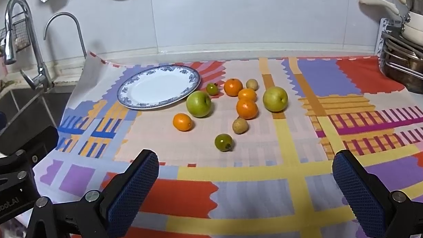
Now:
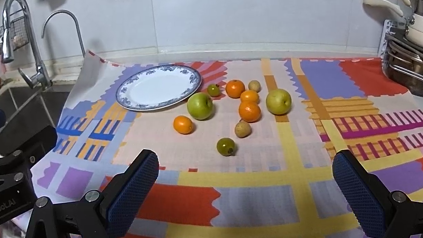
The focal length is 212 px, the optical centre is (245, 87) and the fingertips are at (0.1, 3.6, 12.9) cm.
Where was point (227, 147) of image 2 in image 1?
[224, 143]
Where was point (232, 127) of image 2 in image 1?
[230, 124]
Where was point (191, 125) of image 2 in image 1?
[190, 122]
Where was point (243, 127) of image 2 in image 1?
[240, 124]
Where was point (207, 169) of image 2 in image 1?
[205, 164]
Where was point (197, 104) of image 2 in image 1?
[196, 102]
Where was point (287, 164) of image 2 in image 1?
[283, 159]
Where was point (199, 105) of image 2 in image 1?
[198, 103]
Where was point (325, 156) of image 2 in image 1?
[320, 151]
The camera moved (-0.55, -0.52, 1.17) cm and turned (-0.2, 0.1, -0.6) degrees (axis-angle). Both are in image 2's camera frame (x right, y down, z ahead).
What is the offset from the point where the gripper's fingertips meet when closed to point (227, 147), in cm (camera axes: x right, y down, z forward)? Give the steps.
In image 1: (224, 143)
Lens distortion: small
Without the rotation = (224, 143) rotated by (0.2, -0.1, 0.6) degrees = (223, 142)
Parallax in y = 142 - 147 = -5 px, too small to triangulate
Estimated depth ≈ 30.2 cm
Right of the camera ≈ -2.8 cm
Down from the camera ≈ 8.8 cm
From the fingertips = (right, down, depth) - fingertips = (-2.8, 8.8, 30.2) - (0.1, 3.6, 12.9) = (-2.9, 5.2, 17.3) cm
Between the fingers? no
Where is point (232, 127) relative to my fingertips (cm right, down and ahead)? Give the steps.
In image 1: (230, 124)
Lens distortion: small
Without the rotation = (230, 124) rotated by (0.2, -0.1, 0.6) degrees = (229, 123)
Parallax in y = 123 - 127 = -4 px, too small to triangulate
Estimated depth ≈ 37.0 cm
Right of the camera = (x - centre x) · depth / focal length = (232 - 245) · 37.0 / 212 = -2.3 cm
Down from the camera = (y - centre y) · depth / focal length = (127 - 87) · 37.0 / 212 = 7.0 cm
From the fingertips = (right, down, depth) - fingertips = (-2.3, 7.0, 37.0) - (0.1, 3.6, 12.9) = (-2.4, 3.4, 24.1) cm
Between the fingers? no
